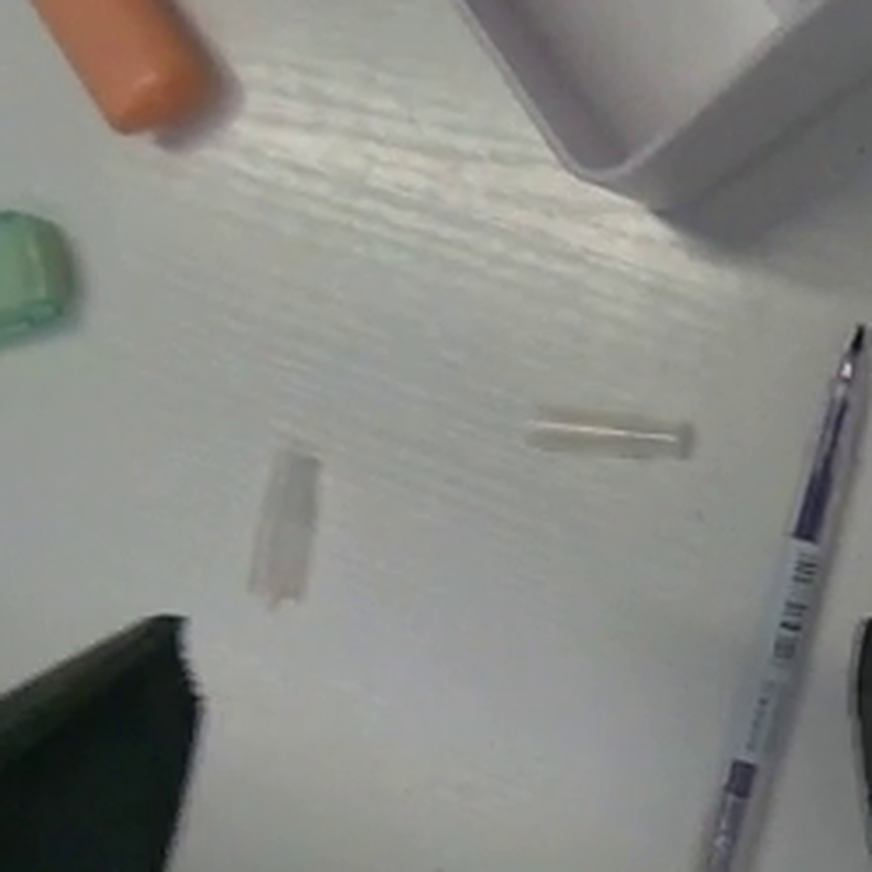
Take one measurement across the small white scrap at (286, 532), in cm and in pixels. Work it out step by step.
True size: about 3.7 cm
Opposite edges: (274, 607), (301, 448)
Size in the image = sqrt((301 - 274)^2 + (607 - 448)^2) = 161 px
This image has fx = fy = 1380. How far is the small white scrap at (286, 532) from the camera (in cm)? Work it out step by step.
Distance from the camera = focal length * true size / size in the image = 1380 * 3.7 / 161 = 31.7 cm
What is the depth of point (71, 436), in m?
0.327
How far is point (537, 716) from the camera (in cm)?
30.5
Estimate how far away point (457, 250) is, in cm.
30.2
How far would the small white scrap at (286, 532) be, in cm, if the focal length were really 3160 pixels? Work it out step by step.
Distance from the camera = focal length * true size / size in the image = 3160 * 3.7 / 161 = 72.6 cm
